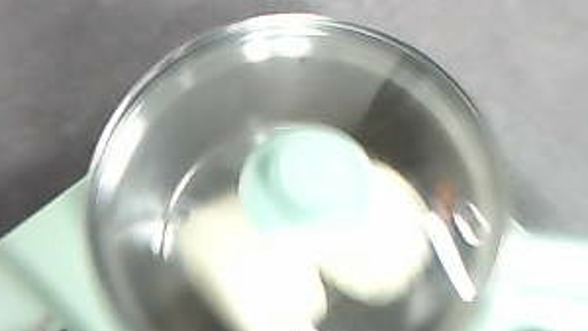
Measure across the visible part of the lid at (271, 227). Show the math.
Real size ≈ 14.7 cm
Edge pixels: (135, 330), (458, 88)
Apparent size = √((458 - 135)² + (330 - 88)²) = 404 px
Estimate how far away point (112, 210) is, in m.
0.319
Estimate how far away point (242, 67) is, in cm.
33.8
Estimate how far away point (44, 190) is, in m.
0.453
